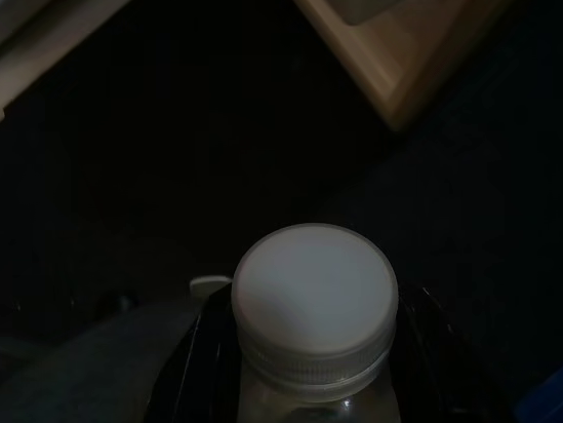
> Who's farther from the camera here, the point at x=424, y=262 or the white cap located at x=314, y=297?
point at x=424, y=262
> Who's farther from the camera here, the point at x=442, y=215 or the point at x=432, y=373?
point at x=442, y=215
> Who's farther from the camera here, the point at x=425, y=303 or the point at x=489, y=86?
point at x=489, y=86
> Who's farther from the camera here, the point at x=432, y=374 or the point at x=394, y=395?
point at x=394, y=395
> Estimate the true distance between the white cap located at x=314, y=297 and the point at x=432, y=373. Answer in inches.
0.9
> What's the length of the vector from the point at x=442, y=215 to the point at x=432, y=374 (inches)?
21.1
